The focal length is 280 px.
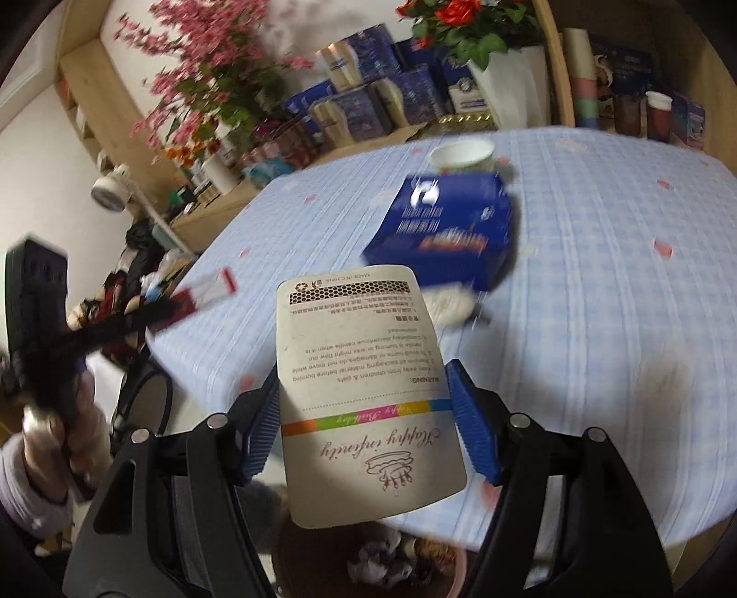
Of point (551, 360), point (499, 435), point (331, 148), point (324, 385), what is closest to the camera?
point (499, 435)

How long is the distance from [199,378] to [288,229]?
0.282 meters

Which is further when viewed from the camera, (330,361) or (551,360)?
(551,360)

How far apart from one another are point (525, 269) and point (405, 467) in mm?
209

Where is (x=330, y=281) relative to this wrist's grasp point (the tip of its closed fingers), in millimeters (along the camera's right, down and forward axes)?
(-19, -43, 3)

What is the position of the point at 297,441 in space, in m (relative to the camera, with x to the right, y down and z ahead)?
(-0.025, 0.051, 0.087)

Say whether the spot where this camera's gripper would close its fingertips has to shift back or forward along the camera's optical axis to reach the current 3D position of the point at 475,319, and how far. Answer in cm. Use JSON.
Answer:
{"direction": "forward", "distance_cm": 8.9}

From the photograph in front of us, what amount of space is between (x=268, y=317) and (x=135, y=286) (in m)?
1.641

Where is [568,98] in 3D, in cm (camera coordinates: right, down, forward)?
(35.2, -34.7, 31.4)

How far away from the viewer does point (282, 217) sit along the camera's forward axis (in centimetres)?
52.0

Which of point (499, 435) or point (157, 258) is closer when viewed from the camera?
point (499, 435)

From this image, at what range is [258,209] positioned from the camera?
62.5 centimetres

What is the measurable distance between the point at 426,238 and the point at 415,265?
0.052 metres

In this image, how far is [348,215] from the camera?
41.1 centimetres

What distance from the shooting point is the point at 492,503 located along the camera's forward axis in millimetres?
126

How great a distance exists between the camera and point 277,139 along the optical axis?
2.309 feet

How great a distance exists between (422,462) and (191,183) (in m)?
1.919

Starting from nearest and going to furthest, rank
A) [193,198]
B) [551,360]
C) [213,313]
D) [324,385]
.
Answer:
[324,385], [551,360], [213,313], [193,198]

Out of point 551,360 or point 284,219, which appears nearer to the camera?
point 551,360

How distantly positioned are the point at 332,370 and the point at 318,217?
0.385 metres

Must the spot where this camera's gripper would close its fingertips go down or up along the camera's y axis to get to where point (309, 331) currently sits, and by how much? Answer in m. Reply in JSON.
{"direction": "up", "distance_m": 0.021}

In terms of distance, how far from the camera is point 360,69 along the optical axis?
598 millimetres

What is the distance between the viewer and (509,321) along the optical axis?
0.203 metres

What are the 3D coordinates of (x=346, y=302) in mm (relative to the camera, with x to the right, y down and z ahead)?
(-10, 3, 125)

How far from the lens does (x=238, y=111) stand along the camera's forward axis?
84.4cm

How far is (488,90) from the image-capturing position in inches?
16.05

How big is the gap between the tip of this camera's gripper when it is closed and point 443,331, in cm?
11.0
